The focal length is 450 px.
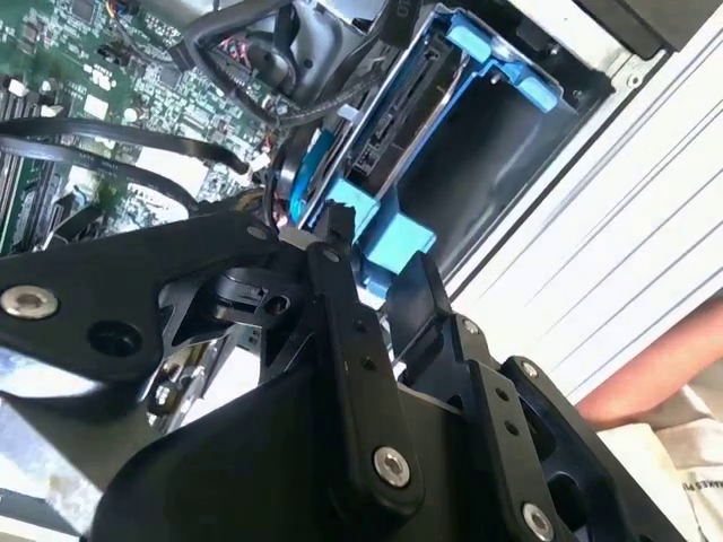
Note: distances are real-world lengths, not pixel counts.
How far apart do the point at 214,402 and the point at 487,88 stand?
245mm

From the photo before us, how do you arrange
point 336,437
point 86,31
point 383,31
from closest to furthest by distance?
point 336,437 → point 383,31 → point 86,31

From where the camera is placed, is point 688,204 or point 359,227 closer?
point 359,227

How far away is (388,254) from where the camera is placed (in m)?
0.202

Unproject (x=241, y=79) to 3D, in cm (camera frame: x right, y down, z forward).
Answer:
(-7.7, -12.3, 28.7)

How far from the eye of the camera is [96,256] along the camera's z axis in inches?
2.97

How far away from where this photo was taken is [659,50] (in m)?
0.148

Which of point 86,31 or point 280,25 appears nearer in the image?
point 280,25

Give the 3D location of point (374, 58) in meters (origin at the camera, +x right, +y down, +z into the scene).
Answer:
(0.006, -0.093, 0.194)

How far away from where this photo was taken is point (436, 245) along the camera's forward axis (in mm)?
228

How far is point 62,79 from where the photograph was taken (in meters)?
0.289

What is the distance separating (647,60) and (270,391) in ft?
0.533

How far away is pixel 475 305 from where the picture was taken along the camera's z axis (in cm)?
40.5

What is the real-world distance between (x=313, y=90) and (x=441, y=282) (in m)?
0.216

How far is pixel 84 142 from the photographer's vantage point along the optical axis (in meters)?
0.310

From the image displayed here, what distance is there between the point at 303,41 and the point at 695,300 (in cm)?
39.9

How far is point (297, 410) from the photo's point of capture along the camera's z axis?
0.074m

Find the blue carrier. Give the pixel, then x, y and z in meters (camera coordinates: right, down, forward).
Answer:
[397, 243], at (0.017, -0.012, 0.199)
